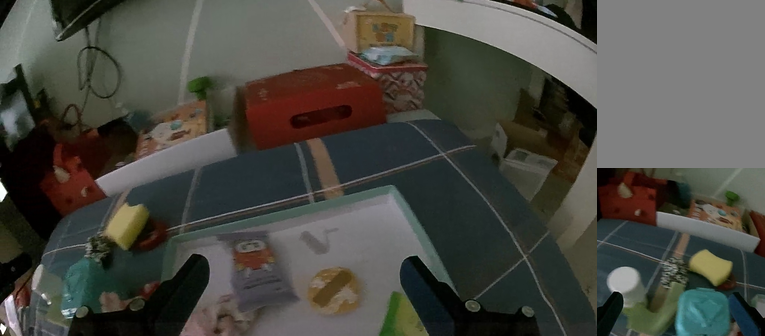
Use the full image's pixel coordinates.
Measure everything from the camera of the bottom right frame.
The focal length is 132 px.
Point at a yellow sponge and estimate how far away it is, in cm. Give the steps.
Position in the image: (711, 266)
Opposite edges: (690, 258), (729, 276)
Span in the image = sqrt((729 - 690)**2 + (276 - 258)**2) = 43 px
True span ~ 10.4 cm
Distance = focal length * true span / span in the image = 132 * 10.4 / 43 = 31.9 cm
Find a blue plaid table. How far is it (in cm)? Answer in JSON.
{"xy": [611, 248], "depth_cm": 35.3}
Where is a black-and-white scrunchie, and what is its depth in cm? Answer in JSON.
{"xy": [674, 271], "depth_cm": 28.8}
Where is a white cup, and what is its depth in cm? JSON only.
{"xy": [627, 282], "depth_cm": 18.3}
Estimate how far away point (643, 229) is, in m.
0.436
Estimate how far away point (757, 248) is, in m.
0.499
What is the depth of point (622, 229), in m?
0.422
